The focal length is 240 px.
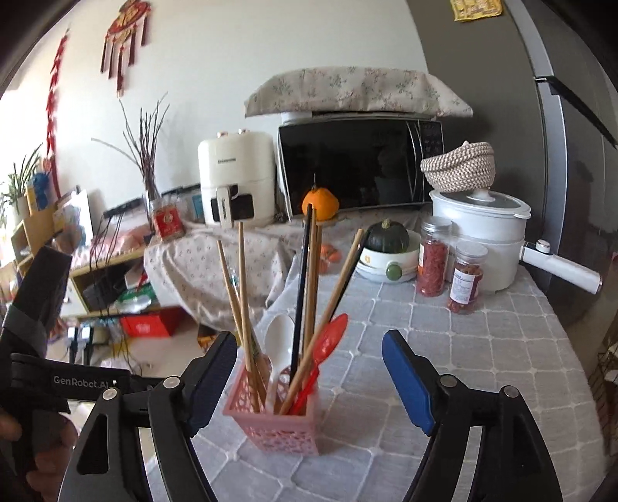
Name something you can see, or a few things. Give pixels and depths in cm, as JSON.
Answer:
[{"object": "white pot", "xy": [481, 234], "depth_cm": 33.7}, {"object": "woven basket", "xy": [459, 166], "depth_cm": 35.7}, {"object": "microwave", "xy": [360, 166], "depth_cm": 55.8}, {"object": "white air fryer", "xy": [235, 178], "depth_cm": 59.5}, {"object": "dark green squash", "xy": [388, 234], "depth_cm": 47.2}]

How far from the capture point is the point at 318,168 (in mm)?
552

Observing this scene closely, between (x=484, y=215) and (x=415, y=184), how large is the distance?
29.3 cm

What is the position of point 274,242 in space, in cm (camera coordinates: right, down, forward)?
(-9.7, -7.8, 62.8)

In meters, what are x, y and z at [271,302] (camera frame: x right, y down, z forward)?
(-0.115, 0.091, 0.690)

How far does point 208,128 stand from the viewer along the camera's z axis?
29.43 inches

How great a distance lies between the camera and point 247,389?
0.208 meters

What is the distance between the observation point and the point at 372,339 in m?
0.354

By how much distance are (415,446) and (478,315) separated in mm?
268

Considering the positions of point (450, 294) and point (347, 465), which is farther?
point (450, 294)

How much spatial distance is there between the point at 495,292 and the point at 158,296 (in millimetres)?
952

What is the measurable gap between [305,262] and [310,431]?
0.145 meters

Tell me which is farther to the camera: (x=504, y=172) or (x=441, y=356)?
(x=504, y=172)

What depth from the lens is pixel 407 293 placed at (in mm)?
444

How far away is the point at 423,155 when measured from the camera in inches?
20.73

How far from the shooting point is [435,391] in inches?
2.40

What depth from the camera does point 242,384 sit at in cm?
19.9
